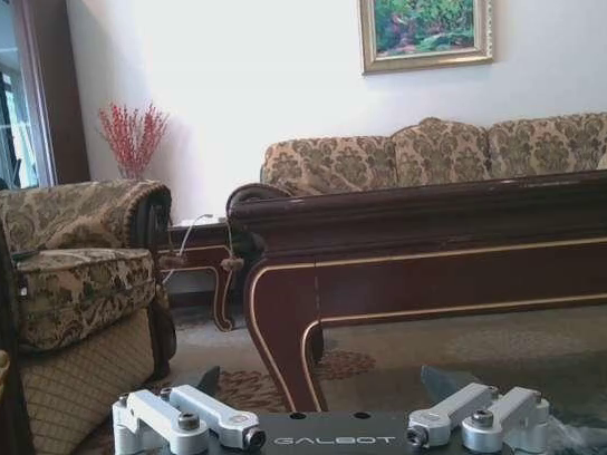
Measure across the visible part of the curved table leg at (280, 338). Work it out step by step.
Actual span: about 10.8 cm
Edge pixels: (255, 341), (320, 334)
Apparent span = sqrt((320 - 255)^2 + (341 - 334)^2) = 65 px
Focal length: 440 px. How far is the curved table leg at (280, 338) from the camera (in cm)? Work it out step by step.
Distance = focal length * actual span / apparent span = 440 * 10.8 / 65 = 73.1 cm
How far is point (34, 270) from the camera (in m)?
0.786
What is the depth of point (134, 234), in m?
1.309
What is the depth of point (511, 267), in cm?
69.8
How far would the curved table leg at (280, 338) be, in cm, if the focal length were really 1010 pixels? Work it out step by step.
Distance = focal length * actual span / apparent span = 1010 * 10.8 / 65 = 167.8 cm
